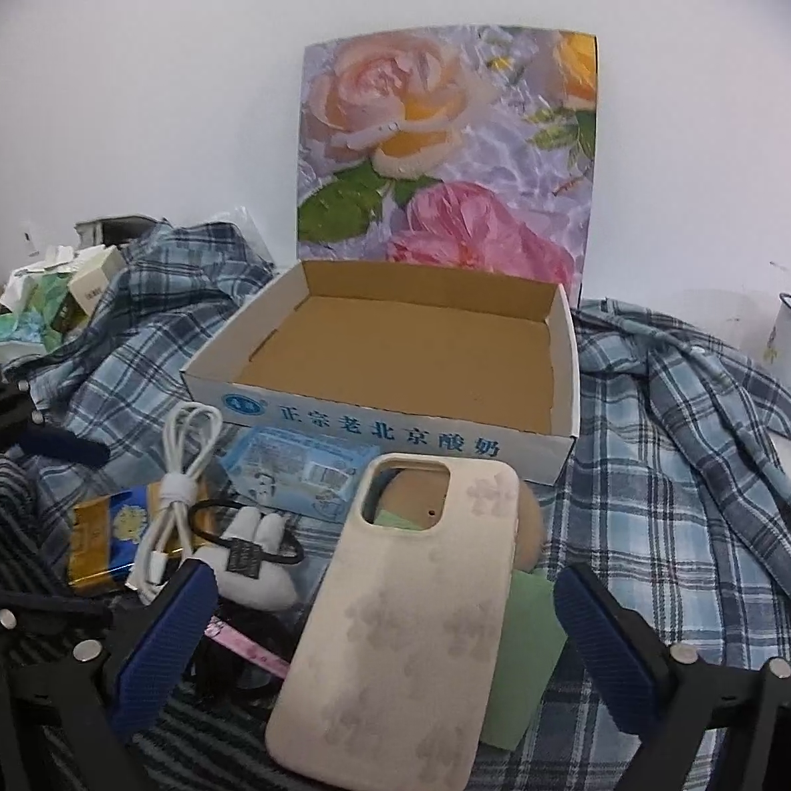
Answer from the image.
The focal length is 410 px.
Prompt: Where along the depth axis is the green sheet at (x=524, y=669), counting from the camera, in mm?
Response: It's 131 millimetres away.

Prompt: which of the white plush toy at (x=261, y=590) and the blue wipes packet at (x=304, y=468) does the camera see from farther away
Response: I'd go with the blue wipes packet.

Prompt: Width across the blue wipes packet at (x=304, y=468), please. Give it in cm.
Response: Looks like 4.0 centimetres.

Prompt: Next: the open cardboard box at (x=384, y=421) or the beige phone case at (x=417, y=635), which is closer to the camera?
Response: The beige phone case is closest.

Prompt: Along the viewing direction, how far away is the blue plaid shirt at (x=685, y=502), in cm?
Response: Maybe 18.8 centimetres.

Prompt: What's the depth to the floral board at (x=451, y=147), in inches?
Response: 11.6 inches, roughly.

